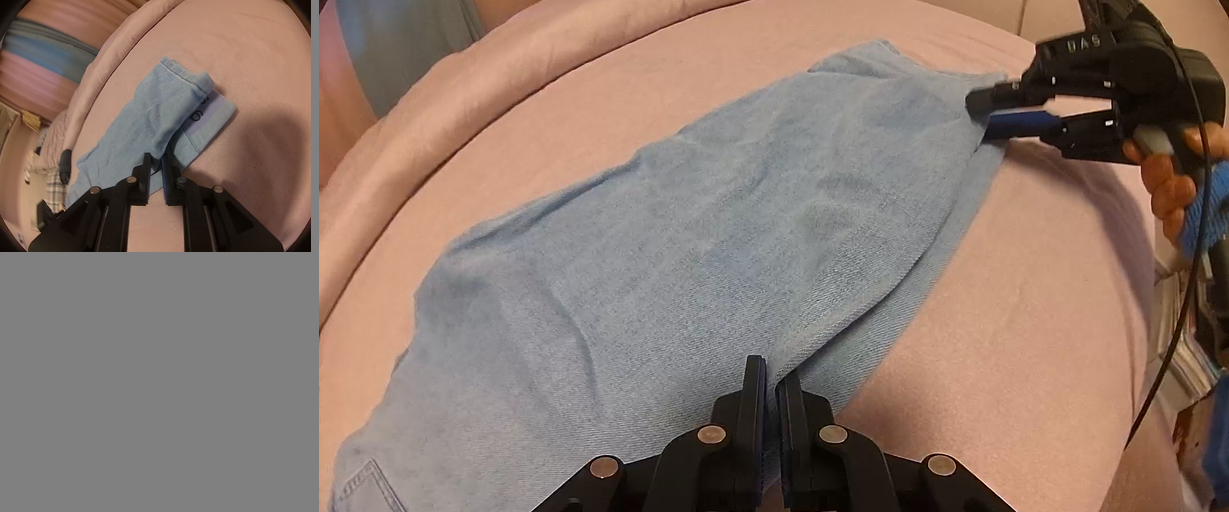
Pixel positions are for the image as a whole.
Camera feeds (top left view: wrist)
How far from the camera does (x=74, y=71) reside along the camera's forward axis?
108.0cm

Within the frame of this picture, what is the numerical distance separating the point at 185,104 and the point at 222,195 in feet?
0.309

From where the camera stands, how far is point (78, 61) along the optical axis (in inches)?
39.99

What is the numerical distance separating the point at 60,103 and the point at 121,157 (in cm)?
173.1

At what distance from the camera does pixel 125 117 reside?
236mm

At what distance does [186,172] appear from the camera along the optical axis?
128 millimetres

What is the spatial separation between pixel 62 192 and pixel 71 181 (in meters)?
0.190

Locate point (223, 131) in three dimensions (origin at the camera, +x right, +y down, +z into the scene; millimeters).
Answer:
(68, 2, 116)

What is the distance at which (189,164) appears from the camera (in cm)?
12.9

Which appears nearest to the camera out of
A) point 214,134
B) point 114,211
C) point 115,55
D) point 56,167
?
point 114,211

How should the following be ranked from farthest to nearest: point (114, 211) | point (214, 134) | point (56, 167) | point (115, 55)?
point (56, 167)
point (115, 55)
point (214, 134)
point (114, 211)

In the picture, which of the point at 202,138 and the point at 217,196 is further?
the point at 202,138

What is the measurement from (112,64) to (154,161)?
0.522 m

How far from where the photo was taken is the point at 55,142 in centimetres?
94.2

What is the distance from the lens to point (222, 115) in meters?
0.113

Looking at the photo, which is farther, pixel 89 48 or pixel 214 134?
pixel 89 48

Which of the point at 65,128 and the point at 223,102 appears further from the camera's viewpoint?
the point at 65,128

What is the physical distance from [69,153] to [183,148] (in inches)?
35.34

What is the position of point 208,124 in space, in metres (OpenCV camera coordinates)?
(0.053, -0.005, 0.120)

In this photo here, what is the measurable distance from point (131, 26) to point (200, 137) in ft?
1.818

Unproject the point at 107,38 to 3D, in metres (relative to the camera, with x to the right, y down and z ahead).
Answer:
(-0.529, -0.943, 0.946)

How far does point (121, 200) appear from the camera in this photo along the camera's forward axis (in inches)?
2.37

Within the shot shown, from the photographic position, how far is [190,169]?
0.127 meters
